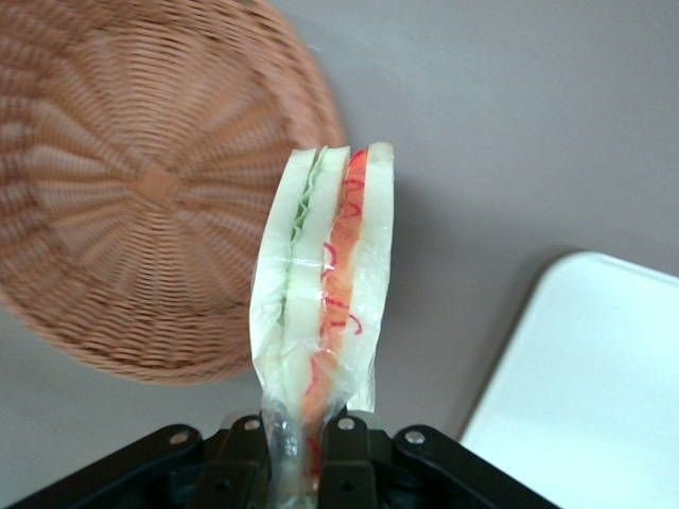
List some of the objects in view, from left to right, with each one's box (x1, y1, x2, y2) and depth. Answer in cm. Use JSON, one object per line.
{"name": "brown wicker basket", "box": [0, 0, 344, 384], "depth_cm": 30.2}
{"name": "white plastic tray", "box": [462, 252, 679, 509], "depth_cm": 34.1}

